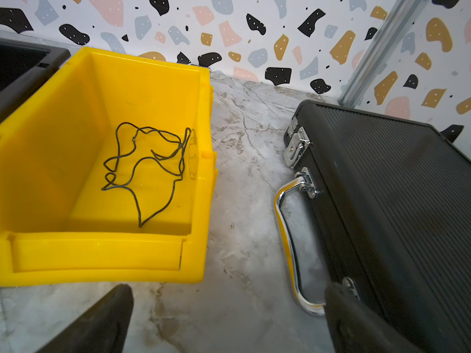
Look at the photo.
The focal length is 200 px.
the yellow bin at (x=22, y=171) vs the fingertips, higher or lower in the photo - higher
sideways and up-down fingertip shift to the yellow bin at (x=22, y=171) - 12.1 centimeters left; 3.9 centimeters up
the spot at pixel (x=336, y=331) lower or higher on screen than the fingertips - lower
